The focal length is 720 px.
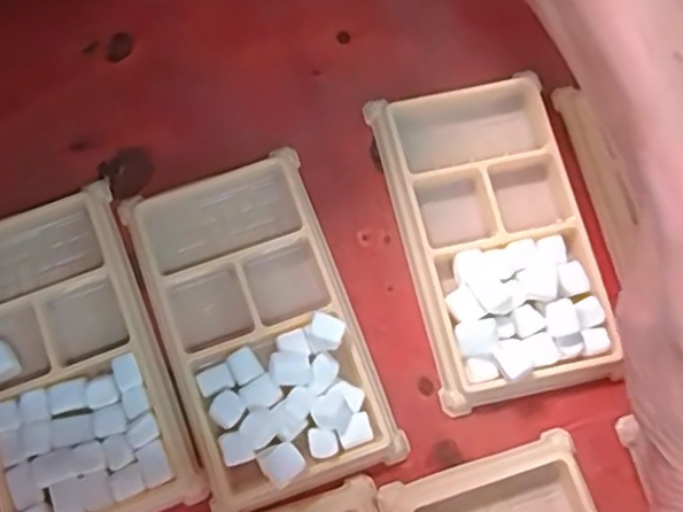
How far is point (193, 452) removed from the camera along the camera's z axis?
28.5 cm

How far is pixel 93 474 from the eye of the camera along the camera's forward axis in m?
0.273

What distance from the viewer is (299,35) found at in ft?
1.088

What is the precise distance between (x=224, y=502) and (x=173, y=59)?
195 millimetres

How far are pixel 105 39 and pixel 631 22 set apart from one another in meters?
0.221

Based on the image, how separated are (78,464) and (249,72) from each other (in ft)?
0.601

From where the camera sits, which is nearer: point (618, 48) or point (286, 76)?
point (618, 48)

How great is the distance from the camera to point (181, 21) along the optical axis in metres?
0.327

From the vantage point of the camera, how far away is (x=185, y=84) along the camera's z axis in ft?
1.058

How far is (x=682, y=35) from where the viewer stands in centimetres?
24.0

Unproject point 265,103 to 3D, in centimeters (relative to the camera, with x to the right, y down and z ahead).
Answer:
(-3.5, -7.0, 32.3)

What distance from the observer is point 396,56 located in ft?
1.099

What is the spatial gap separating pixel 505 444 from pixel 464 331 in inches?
1.94

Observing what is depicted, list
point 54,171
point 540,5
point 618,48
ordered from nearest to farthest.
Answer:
point 618,48
point 540,5
point 54,171

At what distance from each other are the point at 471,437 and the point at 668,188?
126mm

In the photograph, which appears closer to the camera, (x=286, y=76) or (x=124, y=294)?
(x=124, y=294)

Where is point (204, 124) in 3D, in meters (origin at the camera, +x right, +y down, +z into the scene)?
(-0.063, -0.060, 0.319)

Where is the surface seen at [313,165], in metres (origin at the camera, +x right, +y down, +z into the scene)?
(-0.013, -0.040, 0.317)

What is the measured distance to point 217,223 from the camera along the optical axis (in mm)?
308

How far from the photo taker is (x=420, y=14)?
341mm

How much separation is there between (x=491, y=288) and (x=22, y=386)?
19.2cm

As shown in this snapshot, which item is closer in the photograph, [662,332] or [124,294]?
[662,332]

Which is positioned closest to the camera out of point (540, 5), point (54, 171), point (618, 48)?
point (618, 48)
